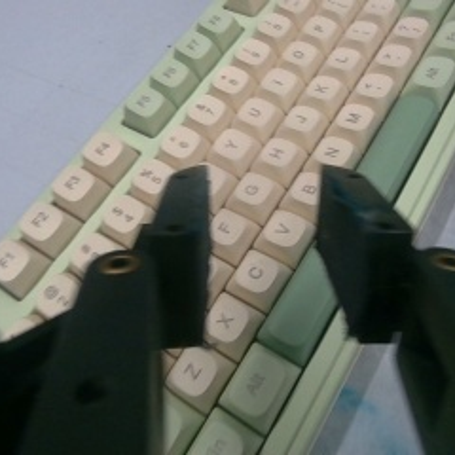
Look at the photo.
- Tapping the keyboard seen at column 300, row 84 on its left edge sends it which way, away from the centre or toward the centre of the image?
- Away from the centre
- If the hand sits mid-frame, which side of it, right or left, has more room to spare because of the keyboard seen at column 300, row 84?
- Left
